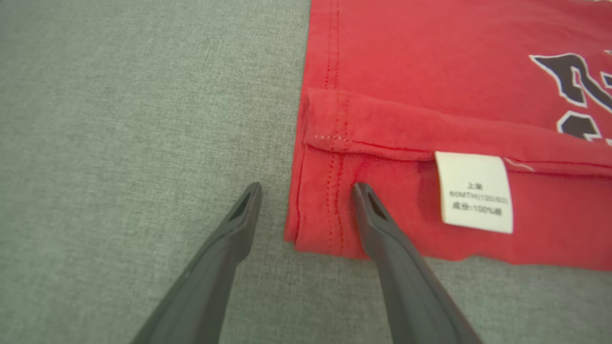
For this photo, is the point at 308,325 or the point at 45,137 closer to the camera?
the point at 308,325
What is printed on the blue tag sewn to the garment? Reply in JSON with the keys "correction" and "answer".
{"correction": "The tag is white, not blue.", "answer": "It has dark printed text, including Chinese characters and 100%."}
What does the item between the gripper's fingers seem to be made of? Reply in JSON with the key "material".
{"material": "fabric"}
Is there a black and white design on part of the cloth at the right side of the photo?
Yes, part of a black and white design shows on the cloth at the right.
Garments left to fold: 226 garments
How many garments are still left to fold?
There are 226 garments left to fold.
